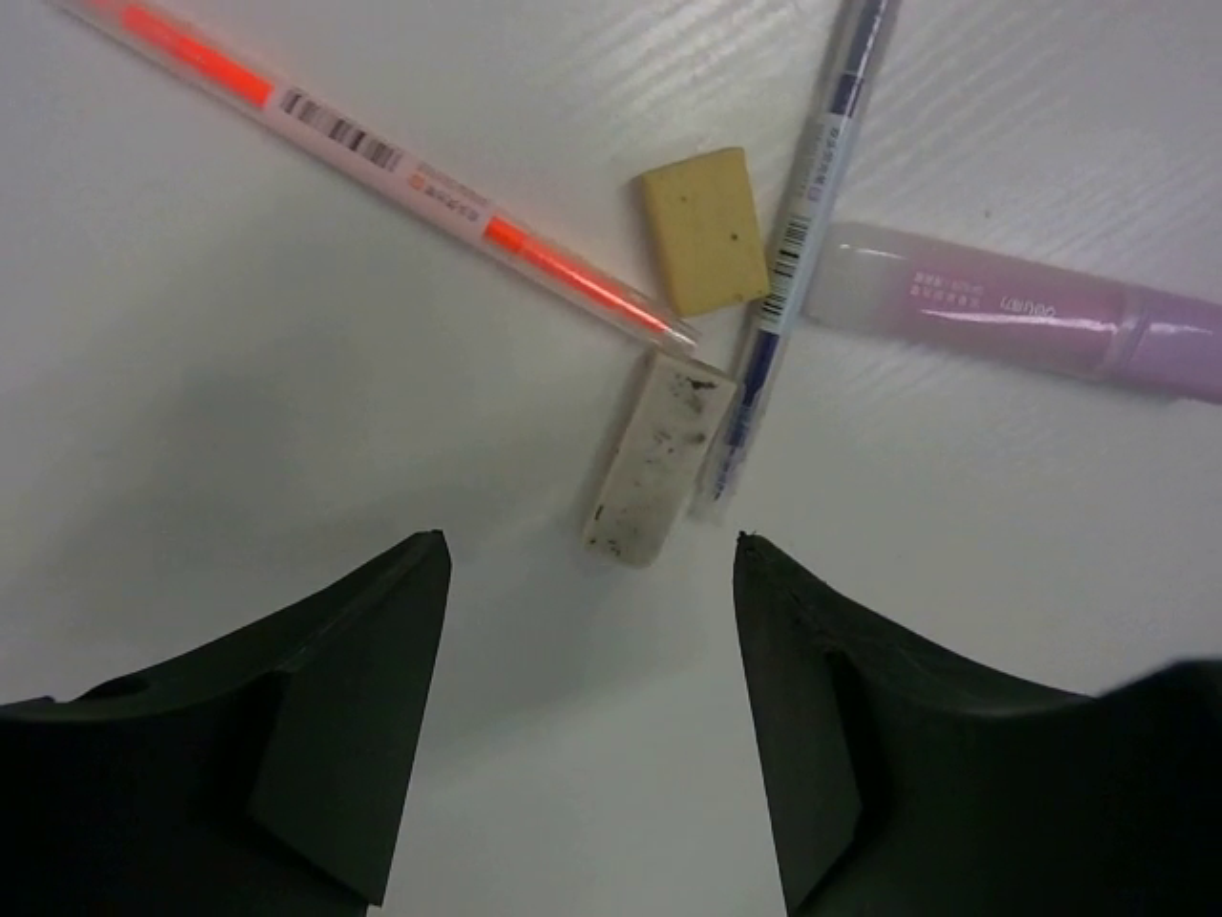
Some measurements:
With columns numbered from the right edge, is the column shift that would bring the orange-red pen at pixel (384,163) to the centre positive or negative?
Answer:
negative
Suppose something hits the orange-red pen at pixel (384,163) on the side opposite the smudged white eraser at pixel (657,459). Does the orange-red pen at pixel (384,163) move left or right in the image?
Answer:
right
Would the blue pen at pixel (804,211) survive a crop that discards the left half of the image?
Answer:
yes
Would a small pan to the right move the blue pen at pixel (804,211) closer to the edge of the picture?
Answer:
no
